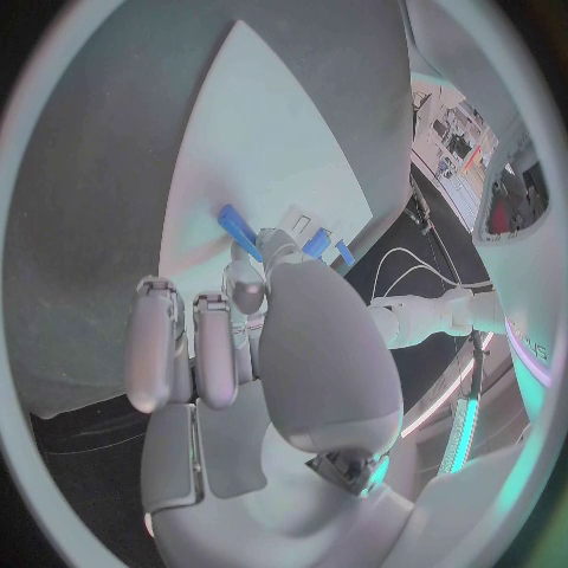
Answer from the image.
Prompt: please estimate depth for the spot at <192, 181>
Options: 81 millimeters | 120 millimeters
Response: 81 millimeters

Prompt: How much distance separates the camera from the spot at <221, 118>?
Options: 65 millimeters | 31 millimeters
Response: 65 millimeters

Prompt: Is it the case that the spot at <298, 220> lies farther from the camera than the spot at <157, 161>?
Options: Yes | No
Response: Yes

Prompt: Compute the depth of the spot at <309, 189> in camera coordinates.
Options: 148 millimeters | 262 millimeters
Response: 148 millimeters

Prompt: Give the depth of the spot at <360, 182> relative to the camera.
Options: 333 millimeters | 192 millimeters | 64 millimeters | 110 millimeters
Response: 192 millimeters

